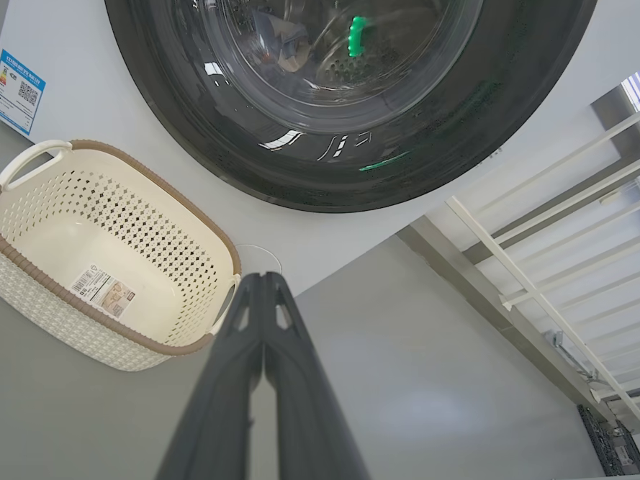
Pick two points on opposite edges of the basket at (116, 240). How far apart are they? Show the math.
True span ≈ 23.1 cm
Endpoints: (49, 333), (161, 179)
Span in pixels = √((161 − 49)² + (333 − 179)²) = 190 px
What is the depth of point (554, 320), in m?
1.57
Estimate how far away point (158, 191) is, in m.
0.50
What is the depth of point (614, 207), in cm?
122.1
